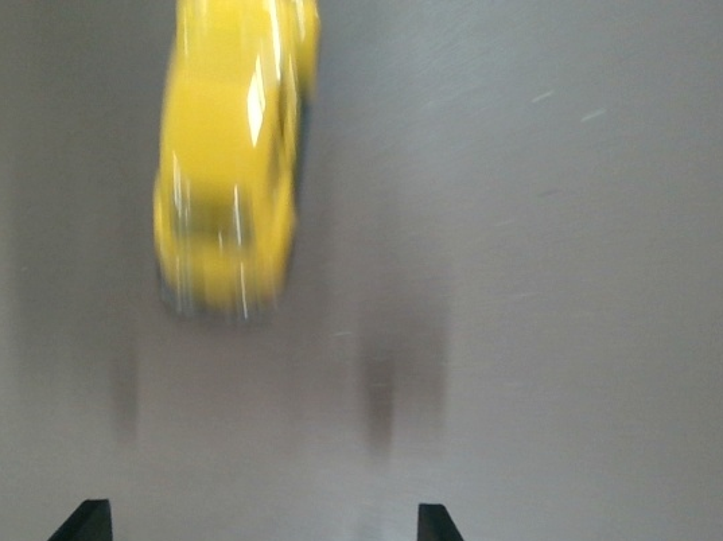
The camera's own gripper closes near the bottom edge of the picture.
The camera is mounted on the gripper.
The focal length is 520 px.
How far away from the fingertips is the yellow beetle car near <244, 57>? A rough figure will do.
Roughly 13 cm.

